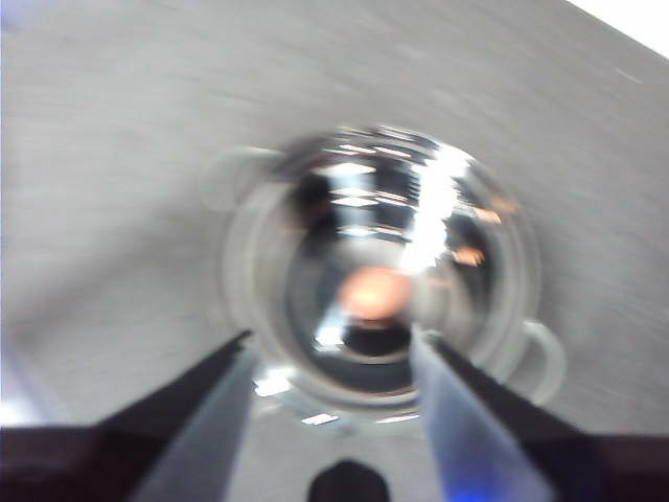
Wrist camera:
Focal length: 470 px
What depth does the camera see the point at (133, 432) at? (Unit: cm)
I'd say 6.8 cm.

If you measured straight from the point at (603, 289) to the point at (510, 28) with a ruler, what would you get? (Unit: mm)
Straight line: 342 mm.

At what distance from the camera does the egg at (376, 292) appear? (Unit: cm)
The depth is 40.6 cm.

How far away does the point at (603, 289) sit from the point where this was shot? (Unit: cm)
Maybe 46.6 cm.

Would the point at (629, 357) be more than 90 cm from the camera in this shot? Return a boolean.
false

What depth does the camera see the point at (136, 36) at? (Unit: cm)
The point at (136, 36) sits about 62.1 cm away.

